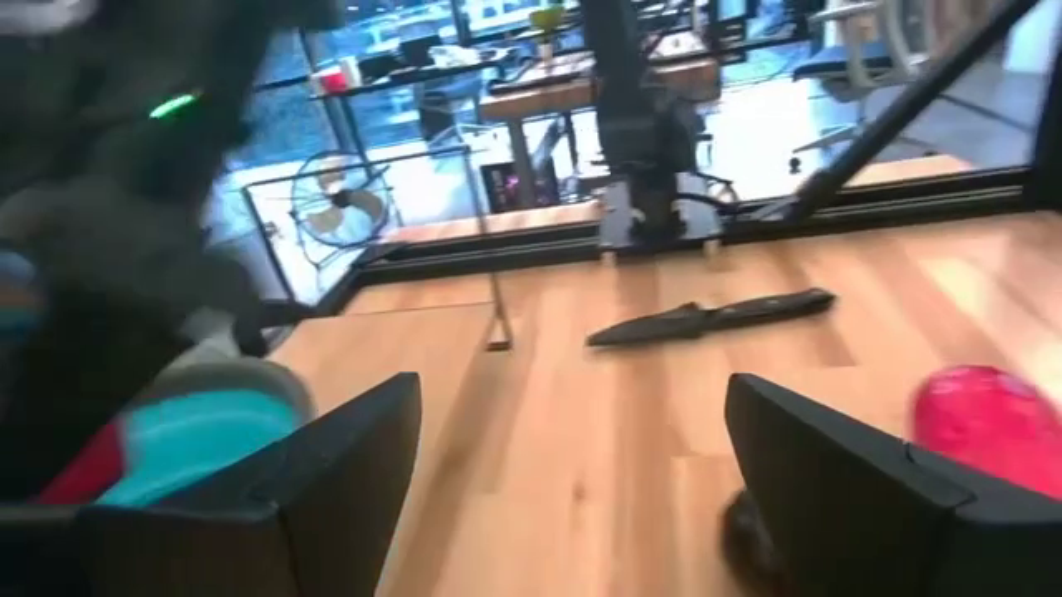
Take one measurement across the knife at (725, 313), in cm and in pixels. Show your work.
Real span ≈ 20.1 cm
Endpoints: (587, 341), (830, 292)
Span in pixels = sqrt((830 - 587)^2 + (341 - 292)^2) = 248 px
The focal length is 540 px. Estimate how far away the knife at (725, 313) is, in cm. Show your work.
Depth = focal length * real span / span in pixels = 540 * 20.1 / 248 = 43.8 cm
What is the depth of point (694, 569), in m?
0.27
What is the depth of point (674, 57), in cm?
179.7
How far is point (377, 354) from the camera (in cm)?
43.6
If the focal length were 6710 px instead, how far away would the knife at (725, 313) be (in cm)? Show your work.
Depth = focal length * real span / span in pixels = 6710 * 20.1 / 248 = 543.8 cm
